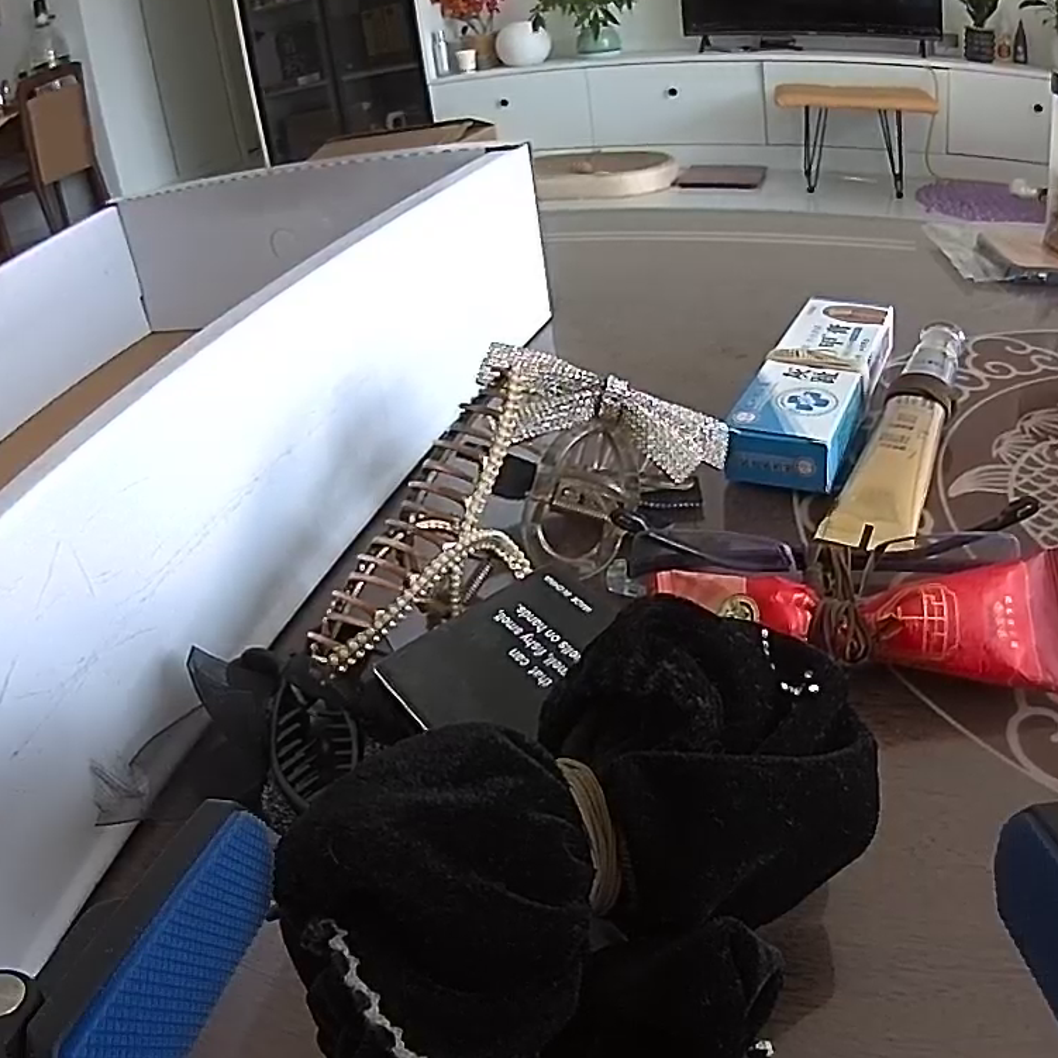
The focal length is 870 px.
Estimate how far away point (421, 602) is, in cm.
24.0
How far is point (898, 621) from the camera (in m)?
0.221
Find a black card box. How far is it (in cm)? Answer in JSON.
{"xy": [495, 654], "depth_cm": 20.7}
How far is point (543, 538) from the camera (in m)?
0.280
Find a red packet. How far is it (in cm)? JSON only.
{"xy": [888, 620], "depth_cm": 22.2}
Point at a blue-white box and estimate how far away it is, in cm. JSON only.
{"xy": [812, 395], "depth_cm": 31.8}
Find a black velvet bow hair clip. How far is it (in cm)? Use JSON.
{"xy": [564, 879], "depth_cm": 12.2}
